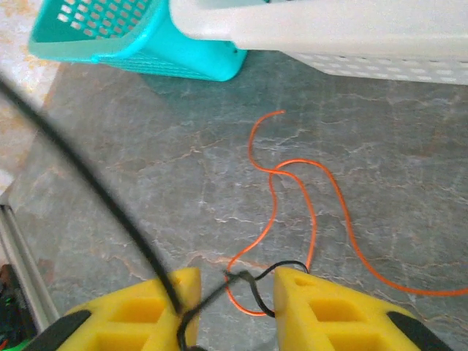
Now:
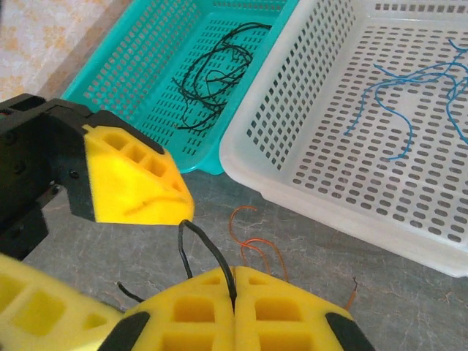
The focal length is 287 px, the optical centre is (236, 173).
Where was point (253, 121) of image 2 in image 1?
out of view
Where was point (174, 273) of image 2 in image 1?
[183, 226]
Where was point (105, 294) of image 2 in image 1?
[116, 259]
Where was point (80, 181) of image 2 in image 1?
moved
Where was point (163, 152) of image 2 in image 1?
moved
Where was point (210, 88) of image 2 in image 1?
out of view
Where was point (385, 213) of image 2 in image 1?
out of view
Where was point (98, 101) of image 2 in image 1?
[79, 25]
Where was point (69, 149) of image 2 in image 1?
moved
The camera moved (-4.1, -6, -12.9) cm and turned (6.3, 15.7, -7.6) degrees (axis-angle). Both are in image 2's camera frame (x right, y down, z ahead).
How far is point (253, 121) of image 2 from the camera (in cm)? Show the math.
In image 1: out of view, so can't triangulate
Depth ≈ 28.6 cm
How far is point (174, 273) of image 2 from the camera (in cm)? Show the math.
In image 1: (183, 226)
Lens distortion: small
Corrected for the turn = (183, 226) rotated by (-6.3, -15.7, 7.6) degrees = (82, 252)
Parallax in x = 82 - 174 = -92 px
Pixels from centre = 82 - 236 = -154 px
Depth = (focal length · move right - pixels from centre · move ahead) / parallax = (287 · (-4.1) - (-154) · (-12.9)) / (-92) = (-1176.7 - 1986.6) / (-92) = -3163.3 / (-92) = 34.4 cm
